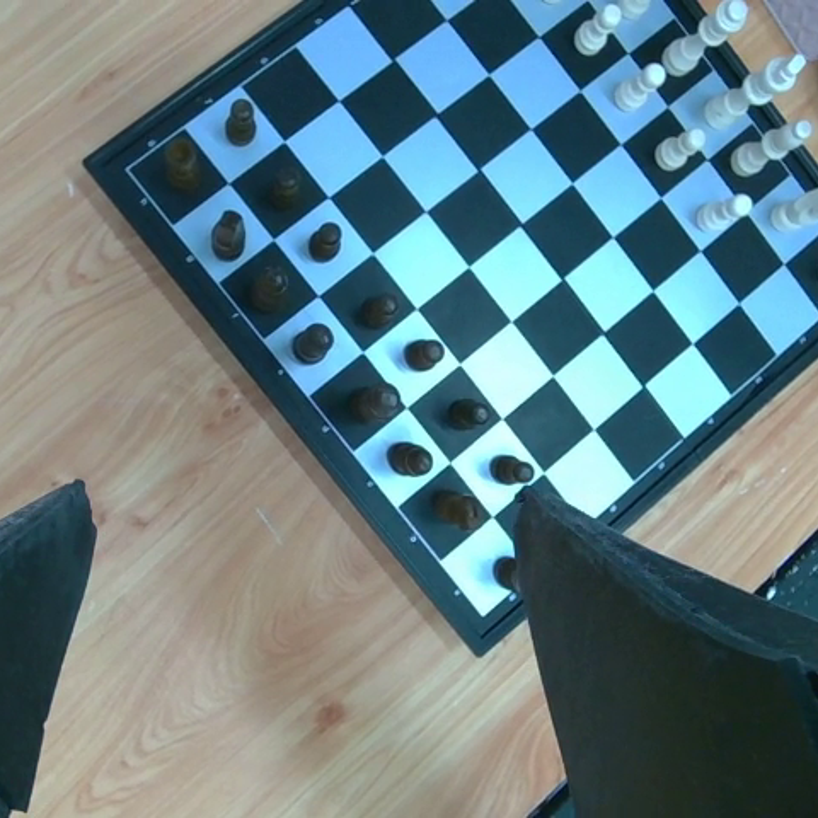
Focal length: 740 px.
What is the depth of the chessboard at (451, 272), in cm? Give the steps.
Real size: about 31.5 cm
Edges: (280, 410), (730, 50)
Size in the image = sqrt((730 - 280)^2 + (410 - 50)^2) = 576 px
Distance = focal length * real size / size in the image = 740 * 31.5 / 576 = 40.5 cm
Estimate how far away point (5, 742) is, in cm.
10.6
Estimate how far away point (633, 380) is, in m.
0.386
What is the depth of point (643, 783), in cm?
9.4
